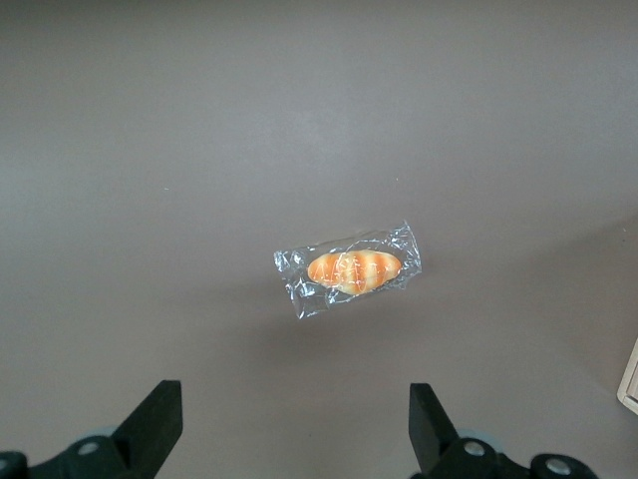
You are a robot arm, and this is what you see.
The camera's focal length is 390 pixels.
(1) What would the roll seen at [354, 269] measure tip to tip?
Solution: approx. 13.1cm
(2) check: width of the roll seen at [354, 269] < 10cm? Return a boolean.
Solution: true
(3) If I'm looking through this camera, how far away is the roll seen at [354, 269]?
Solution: approx. 54.0cm
